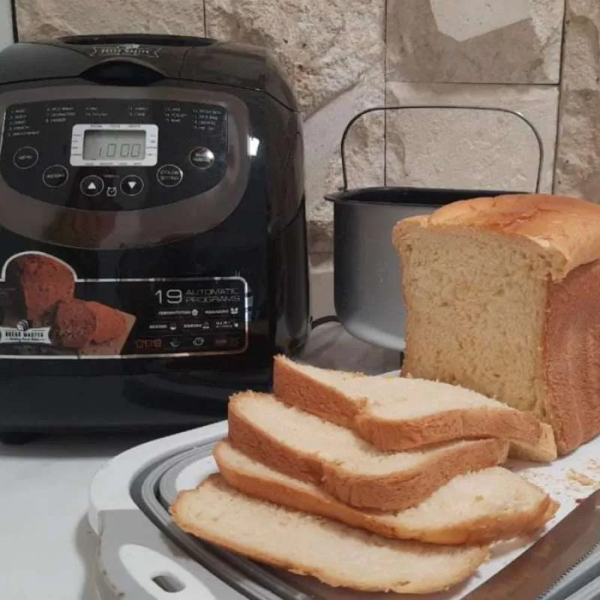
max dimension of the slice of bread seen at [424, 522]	14.7 cm
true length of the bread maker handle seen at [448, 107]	13.0 cm
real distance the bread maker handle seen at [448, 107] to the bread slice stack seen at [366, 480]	33.7 cm
